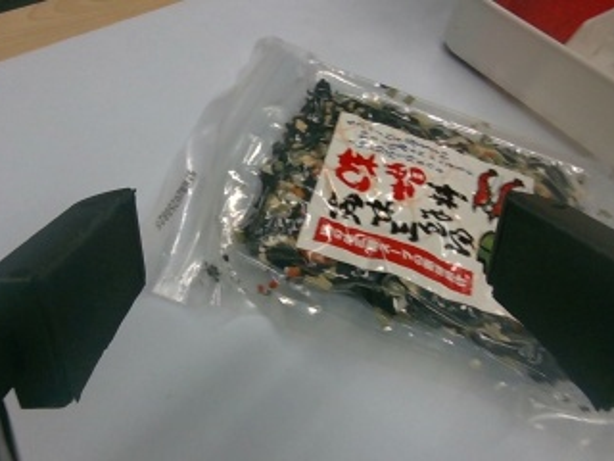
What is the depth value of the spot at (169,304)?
18.0 centimeters.

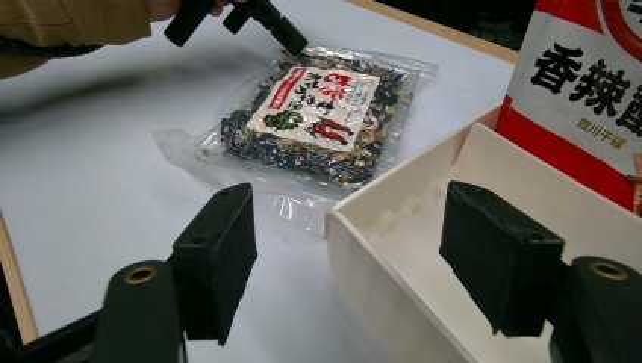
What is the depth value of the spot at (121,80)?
38.9 centimeters.

